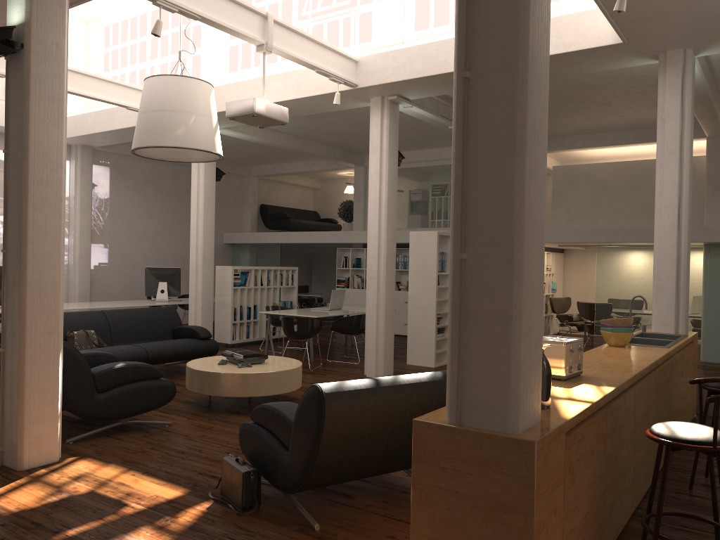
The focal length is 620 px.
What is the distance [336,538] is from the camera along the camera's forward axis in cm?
455

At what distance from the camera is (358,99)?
11.3m

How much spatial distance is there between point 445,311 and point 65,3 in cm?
880

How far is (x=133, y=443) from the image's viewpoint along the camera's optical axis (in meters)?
6.81

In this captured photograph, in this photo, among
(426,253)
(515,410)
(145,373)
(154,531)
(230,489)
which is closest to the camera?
(515,410)

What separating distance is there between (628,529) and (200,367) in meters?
5.61

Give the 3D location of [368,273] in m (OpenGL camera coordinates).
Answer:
(0.16, -0.07, -11.17)

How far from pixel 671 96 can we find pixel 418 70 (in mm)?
3660

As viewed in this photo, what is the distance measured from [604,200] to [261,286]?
879 centimetres

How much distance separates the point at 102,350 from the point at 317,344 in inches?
256

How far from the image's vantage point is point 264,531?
183 inches

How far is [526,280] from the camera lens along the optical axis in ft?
10.5

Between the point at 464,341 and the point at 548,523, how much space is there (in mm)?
1020

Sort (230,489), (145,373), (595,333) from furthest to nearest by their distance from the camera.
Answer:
(595,333)
(145,373)
(230,489)

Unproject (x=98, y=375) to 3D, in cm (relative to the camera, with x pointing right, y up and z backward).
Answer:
(-288, -117, -687)

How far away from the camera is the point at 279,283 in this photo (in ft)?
51.7

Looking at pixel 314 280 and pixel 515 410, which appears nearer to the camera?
pixel 515 410

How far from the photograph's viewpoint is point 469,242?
327cm

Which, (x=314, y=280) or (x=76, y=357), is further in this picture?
(x=314, y=280)

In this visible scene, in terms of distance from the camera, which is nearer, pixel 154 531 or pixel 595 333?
pixel 154 531

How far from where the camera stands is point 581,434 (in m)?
3.70

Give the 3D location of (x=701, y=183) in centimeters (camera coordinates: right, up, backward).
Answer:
(787, 199, -1438)

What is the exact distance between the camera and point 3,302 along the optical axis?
596 centimetres
